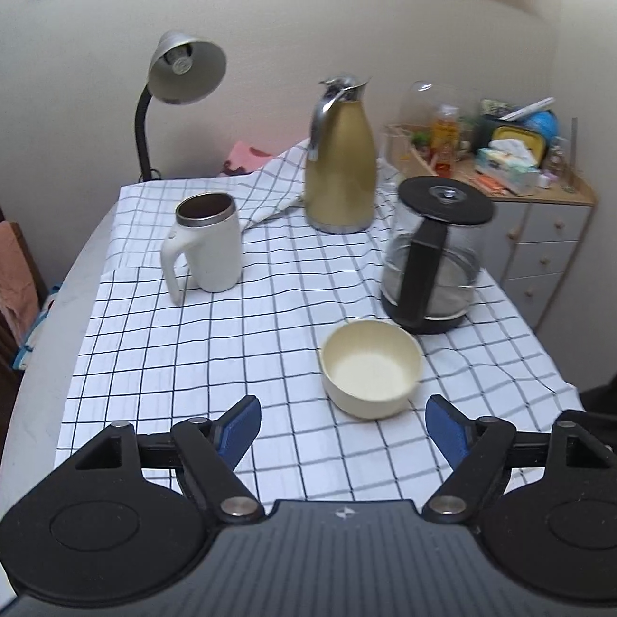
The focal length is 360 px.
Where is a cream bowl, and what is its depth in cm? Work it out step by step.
Pixel: (370, 368)
Edge pixels: (321, 369), (423, 369)
Size in the image = 423 - 321 = 102 px
Actual size ≈ 11.5 cm
Distance = focal length × actual size / size in the image = 360 × 11.5 / 102 = 40.6 cm
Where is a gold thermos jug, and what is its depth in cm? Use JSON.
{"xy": [341, 157], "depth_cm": 55.9}
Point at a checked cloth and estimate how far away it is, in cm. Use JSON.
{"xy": [196, 361], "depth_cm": 42.9}
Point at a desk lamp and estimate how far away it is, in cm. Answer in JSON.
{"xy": [182, 71], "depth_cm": 46.5}
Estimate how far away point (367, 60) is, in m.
0.773
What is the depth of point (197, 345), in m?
0.447
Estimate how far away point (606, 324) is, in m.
0.917
